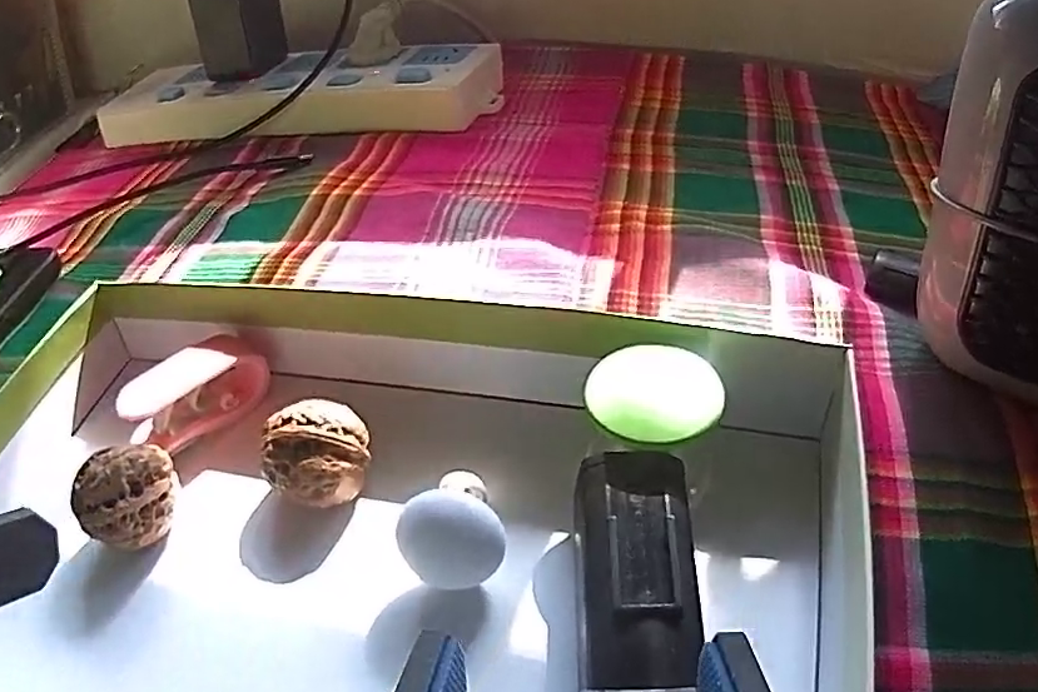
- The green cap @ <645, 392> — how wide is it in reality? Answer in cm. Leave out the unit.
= 3.4
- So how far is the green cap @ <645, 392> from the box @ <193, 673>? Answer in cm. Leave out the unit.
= 13.0
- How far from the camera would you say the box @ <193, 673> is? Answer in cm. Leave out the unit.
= 16.7
